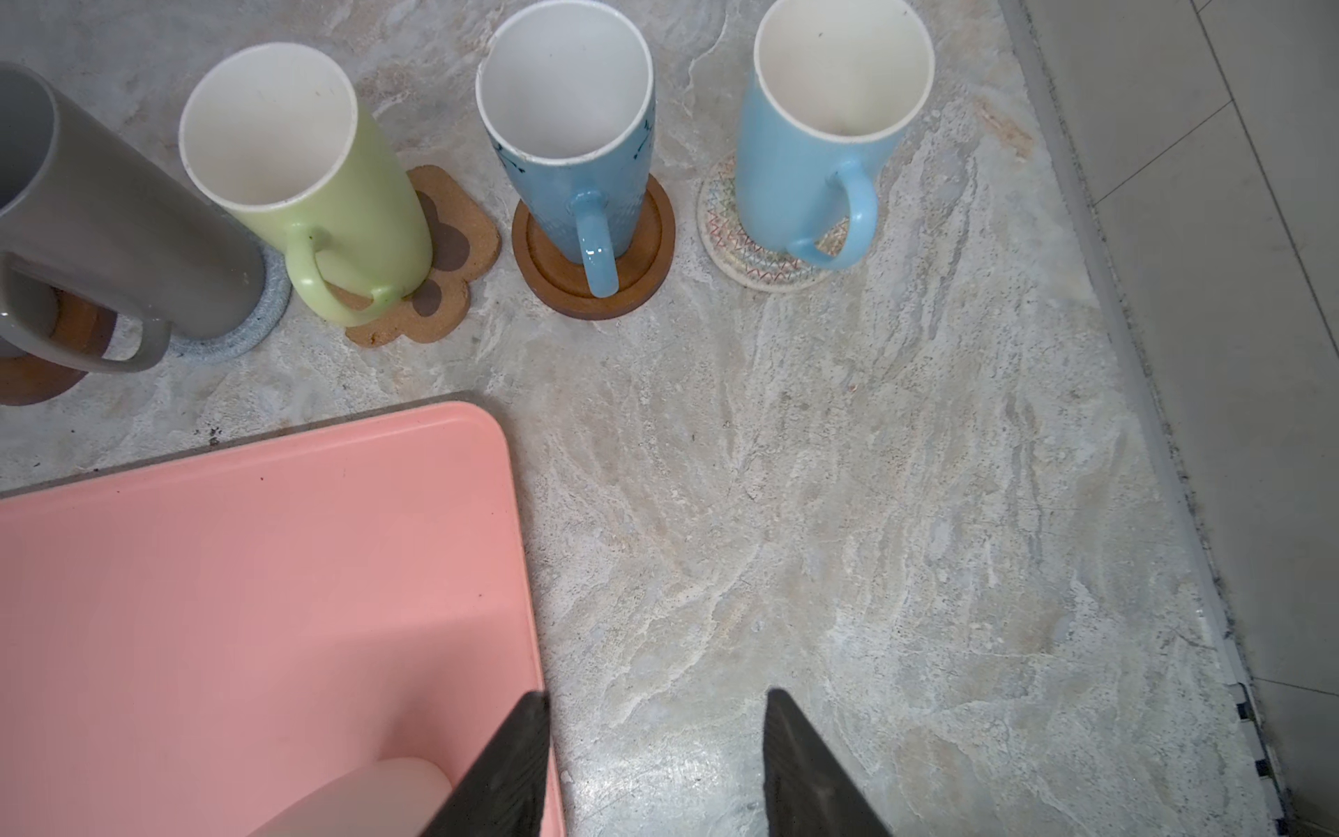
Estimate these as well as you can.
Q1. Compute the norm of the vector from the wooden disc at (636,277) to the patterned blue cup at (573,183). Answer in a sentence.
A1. The vector from the wooden disc at (636,277) to the patterned blue cup at (573,183) has a length of 9.6 cm.

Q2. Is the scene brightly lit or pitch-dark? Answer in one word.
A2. Bright

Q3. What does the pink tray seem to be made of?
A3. Smooth plastic

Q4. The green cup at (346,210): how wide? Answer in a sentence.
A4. To grasp the green cup at (346,210), the gripper must open about 7.5 cm.

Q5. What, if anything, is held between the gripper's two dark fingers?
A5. Nothing

